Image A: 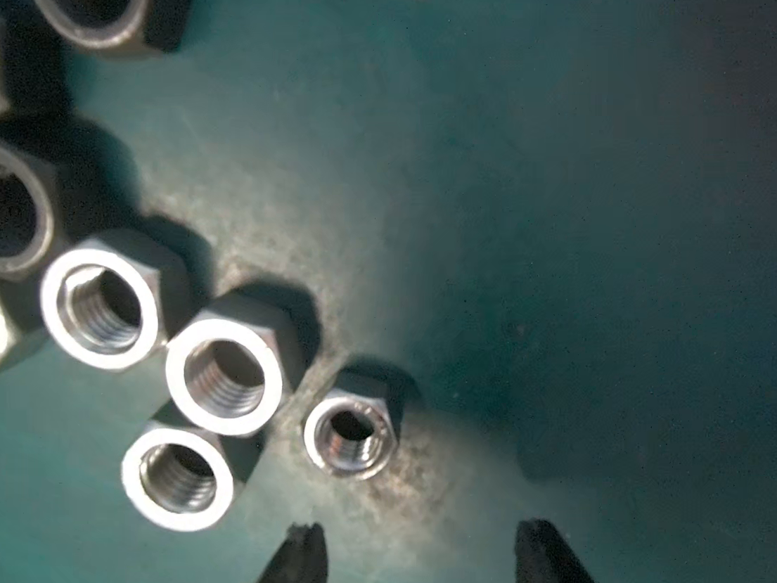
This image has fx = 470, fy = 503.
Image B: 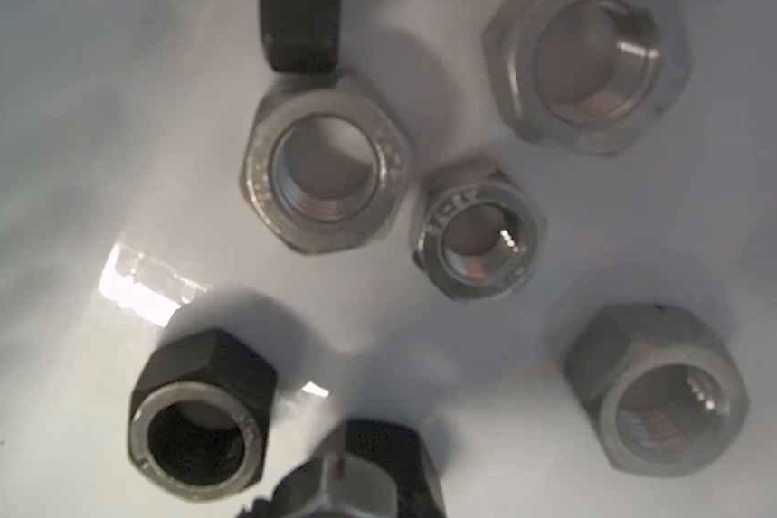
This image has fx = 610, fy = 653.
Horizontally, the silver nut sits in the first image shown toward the left.
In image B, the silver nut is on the right.
